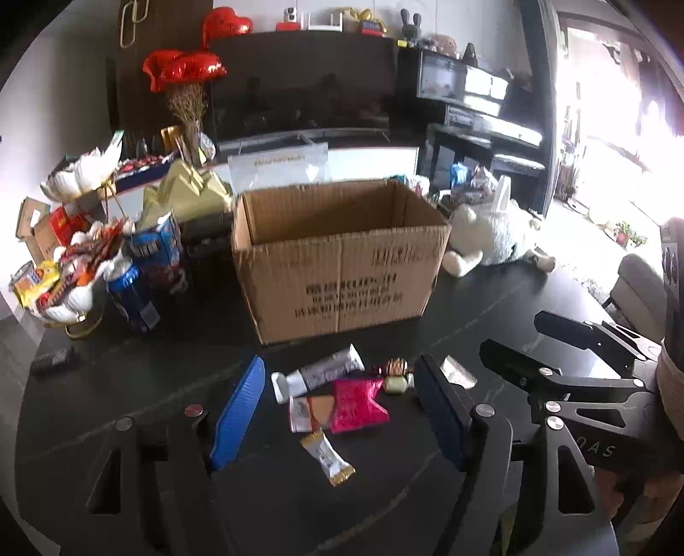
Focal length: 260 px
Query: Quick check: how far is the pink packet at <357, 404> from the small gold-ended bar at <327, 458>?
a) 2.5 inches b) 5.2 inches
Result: a
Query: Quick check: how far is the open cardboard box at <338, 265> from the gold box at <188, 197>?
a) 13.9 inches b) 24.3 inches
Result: a
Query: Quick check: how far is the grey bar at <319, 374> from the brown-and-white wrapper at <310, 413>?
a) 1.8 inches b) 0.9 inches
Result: a
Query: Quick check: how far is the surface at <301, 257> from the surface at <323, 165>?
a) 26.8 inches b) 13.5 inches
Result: b
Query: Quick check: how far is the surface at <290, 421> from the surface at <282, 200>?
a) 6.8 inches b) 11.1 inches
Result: b
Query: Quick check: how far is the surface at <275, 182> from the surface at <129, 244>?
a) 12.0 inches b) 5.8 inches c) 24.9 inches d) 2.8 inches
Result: a
